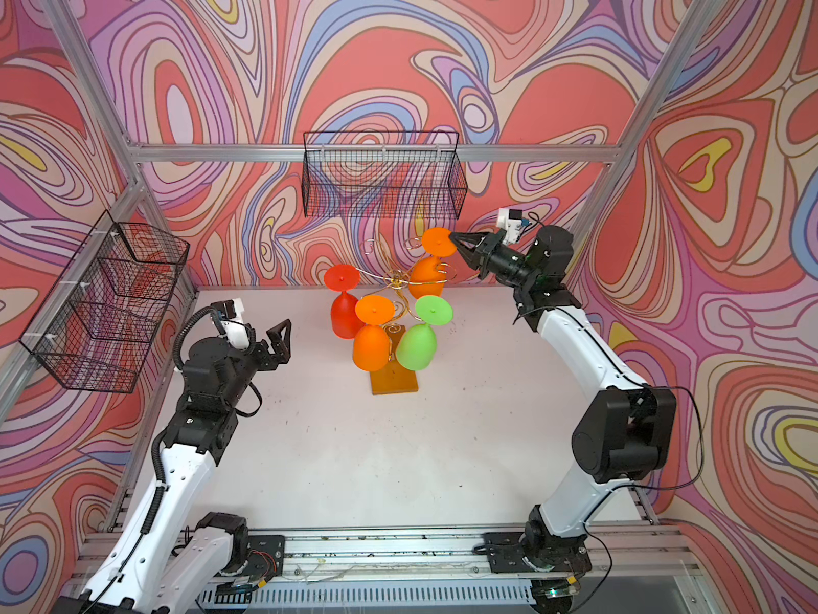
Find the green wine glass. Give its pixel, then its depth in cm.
(415, 346), 80.0 cm
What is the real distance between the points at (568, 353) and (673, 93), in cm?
68.9
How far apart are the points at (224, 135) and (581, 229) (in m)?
1.022
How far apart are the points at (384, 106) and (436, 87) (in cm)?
12.3
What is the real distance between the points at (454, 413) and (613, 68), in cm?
85.7
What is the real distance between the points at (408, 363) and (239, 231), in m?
0.649
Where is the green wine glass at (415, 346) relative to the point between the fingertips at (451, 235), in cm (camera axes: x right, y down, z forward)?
-7.2, 23.2, 1.5
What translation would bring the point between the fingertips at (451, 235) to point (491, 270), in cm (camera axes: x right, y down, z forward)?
6.6, 8.0, -4.9
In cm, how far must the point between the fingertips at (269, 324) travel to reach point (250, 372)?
13.4
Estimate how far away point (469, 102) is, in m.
0.875
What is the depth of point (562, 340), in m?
0.593
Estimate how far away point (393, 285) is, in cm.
80.6
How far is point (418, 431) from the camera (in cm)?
92.3
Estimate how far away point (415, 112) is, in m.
0.894
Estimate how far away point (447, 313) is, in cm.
74.1
